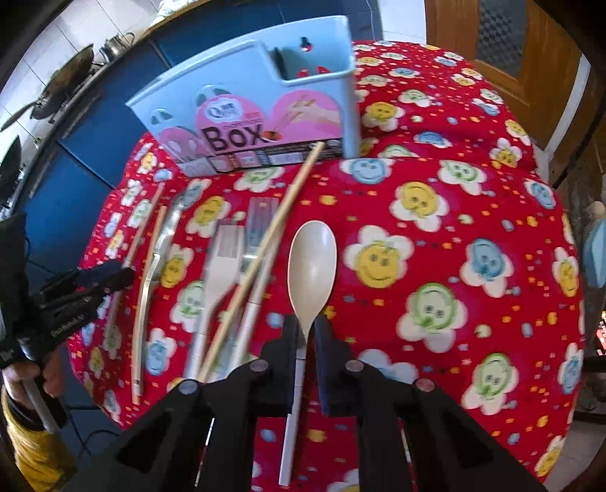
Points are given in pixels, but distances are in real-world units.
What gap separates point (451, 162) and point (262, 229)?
152 millimetres

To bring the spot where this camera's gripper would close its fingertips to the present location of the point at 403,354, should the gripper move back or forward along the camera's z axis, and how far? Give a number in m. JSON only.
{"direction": "back", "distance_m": 0.019}

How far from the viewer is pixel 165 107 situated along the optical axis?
130 millimetres

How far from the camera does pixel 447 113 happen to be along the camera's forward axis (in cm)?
16.0

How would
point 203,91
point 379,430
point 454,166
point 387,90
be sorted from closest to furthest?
point 379,430
point 203,91
point 454,166
point 387,90

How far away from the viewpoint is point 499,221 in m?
0.118

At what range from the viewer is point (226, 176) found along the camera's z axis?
0.641ft

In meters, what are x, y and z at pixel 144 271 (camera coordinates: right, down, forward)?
(-0.148, 0.008, 0.180)

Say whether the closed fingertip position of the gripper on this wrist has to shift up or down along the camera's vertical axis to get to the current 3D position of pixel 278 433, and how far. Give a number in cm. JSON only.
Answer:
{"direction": "down", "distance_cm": 6.5}

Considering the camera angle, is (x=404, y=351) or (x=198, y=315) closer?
(x=404, y=351)

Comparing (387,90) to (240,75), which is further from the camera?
(387,90)

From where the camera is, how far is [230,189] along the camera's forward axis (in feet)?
0.606

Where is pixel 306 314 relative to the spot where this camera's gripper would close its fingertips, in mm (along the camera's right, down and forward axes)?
(1, -7, 1)

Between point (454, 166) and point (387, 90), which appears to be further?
point (387, 90)

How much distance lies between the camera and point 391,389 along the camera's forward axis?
63 mm

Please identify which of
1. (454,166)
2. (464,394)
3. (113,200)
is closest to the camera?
(464,394)

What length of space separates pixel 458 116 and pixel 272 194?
7.80 inches

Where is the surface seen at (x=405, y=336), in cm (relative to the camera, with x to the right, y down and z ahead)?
(5.5, 4.0, 11.3)

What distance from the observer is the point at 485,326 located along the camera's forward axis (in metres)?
0.101

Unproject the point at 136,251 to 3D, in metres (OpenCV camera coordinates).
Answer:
(-0.176, -0.012, 0.198)

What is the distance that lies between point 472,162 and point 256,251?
192 mm

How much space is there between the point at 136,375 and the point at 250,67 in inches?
9.56

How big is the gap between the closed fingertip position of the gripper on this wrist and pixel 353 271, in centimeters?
4.2

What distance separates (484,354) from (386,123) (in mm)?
203

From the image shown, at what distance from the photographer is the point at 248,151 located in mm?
174

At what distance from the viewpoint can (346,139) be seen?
157mm

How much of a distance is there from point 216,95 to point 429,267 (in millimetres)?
180
